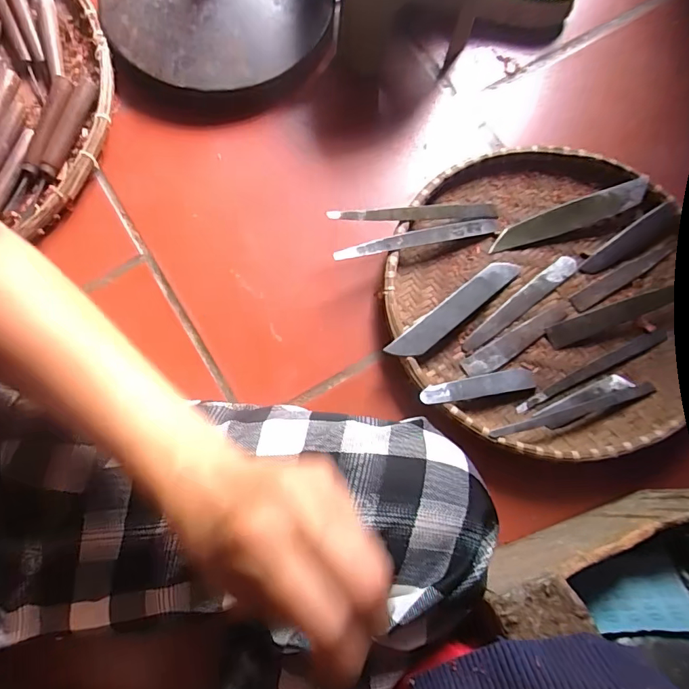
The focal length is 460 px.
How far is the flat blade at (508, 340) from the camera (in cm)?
48.2
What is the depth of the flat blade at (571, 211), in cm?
50.4
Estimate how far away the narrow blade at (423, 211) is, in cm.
49.0
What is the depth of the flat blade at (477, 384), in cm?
45.9
